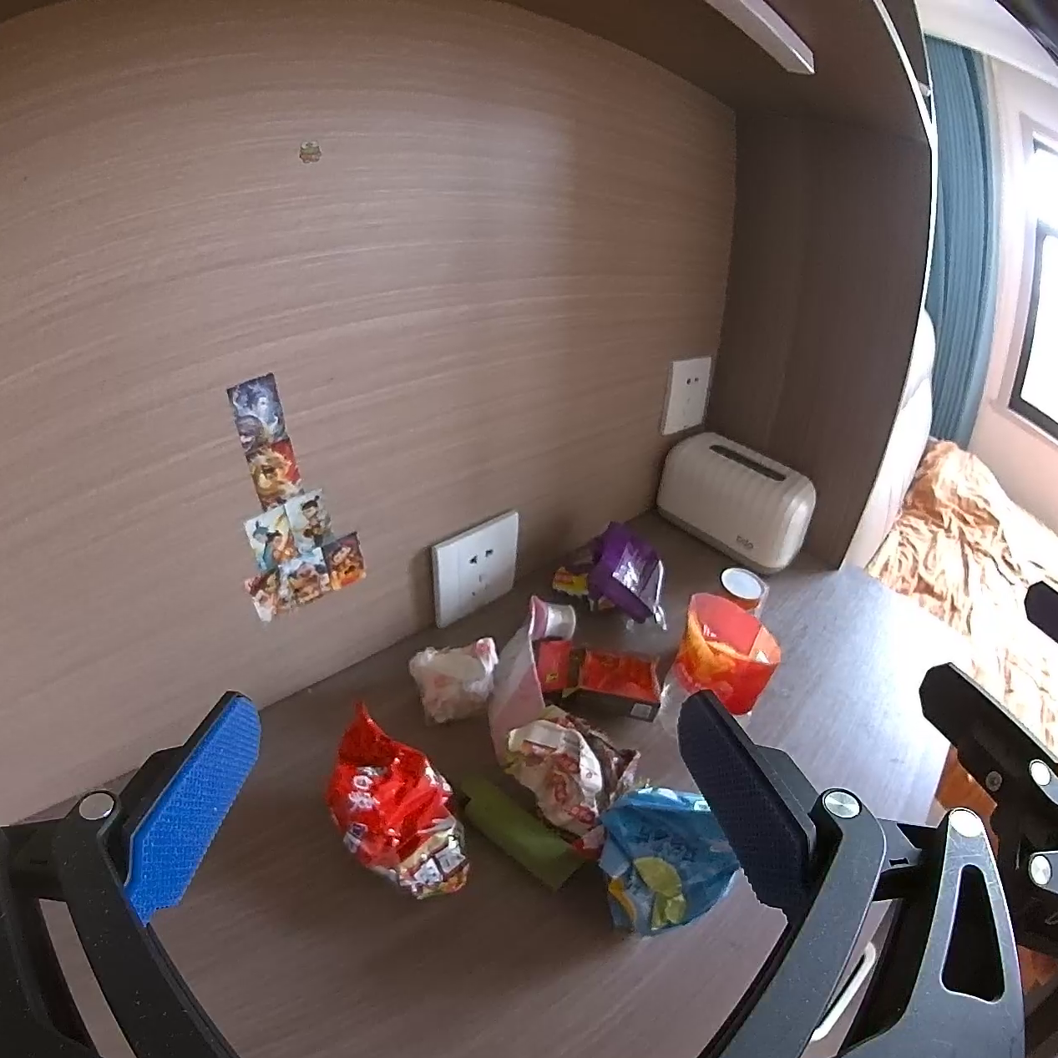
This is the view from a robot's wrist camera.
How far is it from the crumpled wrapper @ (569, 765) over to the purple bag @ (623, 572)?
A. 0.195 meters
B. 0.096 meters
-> A.
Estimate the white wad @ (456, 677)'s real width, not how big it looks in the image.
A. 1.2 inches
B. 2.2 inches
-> B.
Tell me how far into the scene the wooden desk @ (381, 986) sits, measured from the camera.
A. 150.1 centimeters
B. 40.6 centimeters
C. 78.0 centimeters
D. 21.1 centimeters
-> D.
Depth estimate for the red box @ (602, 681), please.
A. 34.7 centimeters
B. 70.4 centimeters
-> A.
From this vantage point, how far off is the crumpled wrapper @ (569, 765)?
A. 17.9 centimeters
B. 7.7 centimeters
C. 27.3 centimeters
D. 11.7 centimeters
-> C.
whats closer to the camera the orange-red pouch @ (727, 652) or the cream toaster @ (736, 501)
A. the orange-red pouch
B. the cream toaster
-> A.
